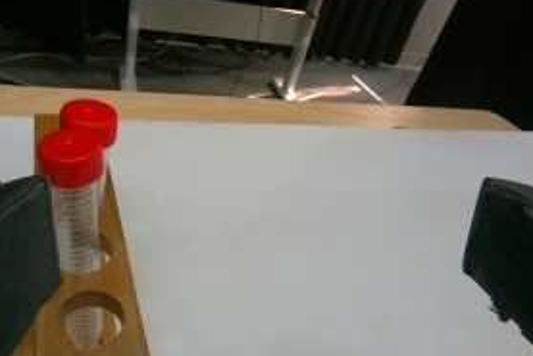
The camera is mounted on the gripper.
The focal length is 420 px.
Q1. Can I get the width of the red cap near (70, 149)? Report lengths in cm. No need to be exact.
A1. 2 cm

